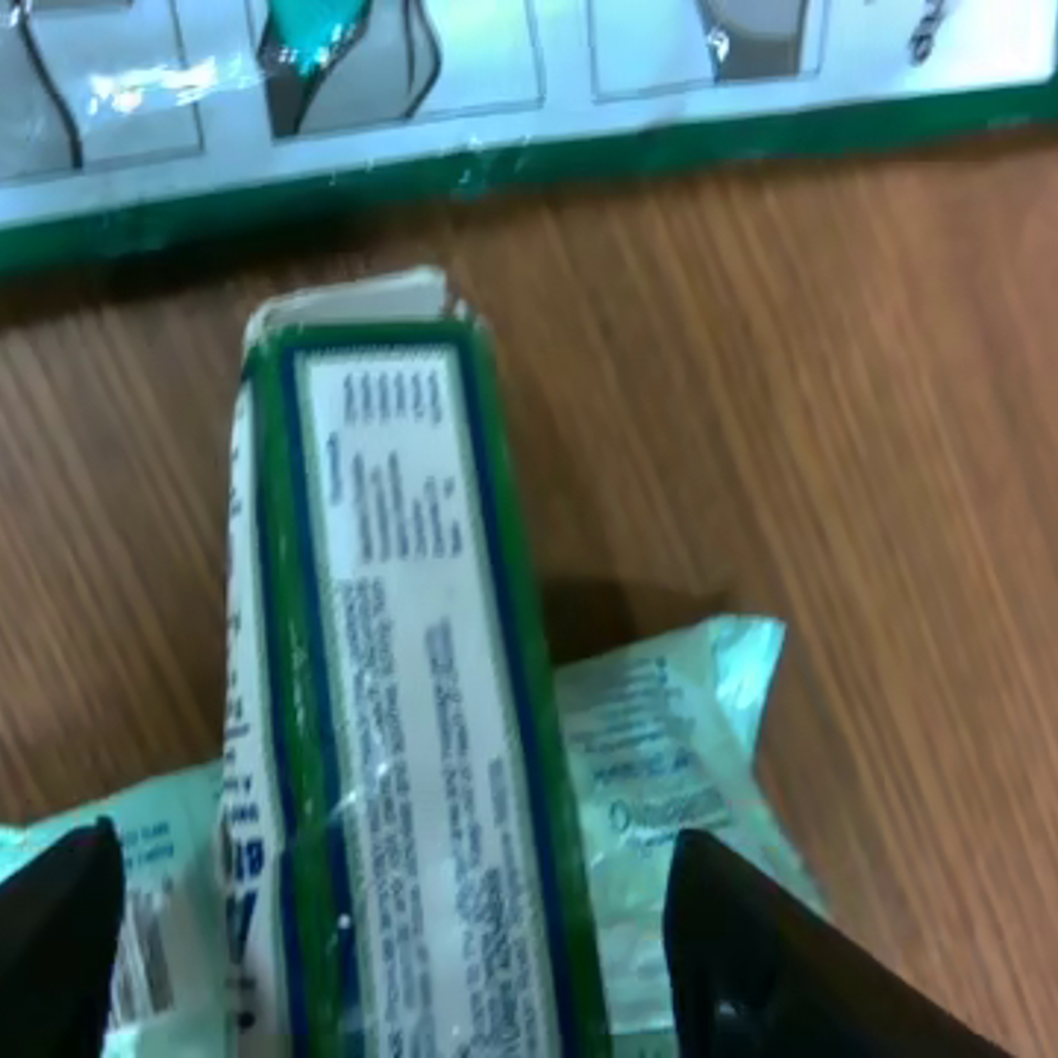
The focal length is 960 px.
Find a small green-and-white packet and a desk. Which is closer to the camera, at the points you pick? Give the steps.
Small green-and-white packet: at (389, 677), depth ≈ 9.3 cm
Desk: at (991, 592), depth ≈ 16.6 cm
Compare the depths: 9.3 < 16.6
Answer: small green-and-white packet
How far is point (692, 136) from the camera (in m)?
0.142
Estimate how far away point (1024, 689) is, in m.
0.168
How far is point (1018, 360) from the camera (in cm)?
16.8
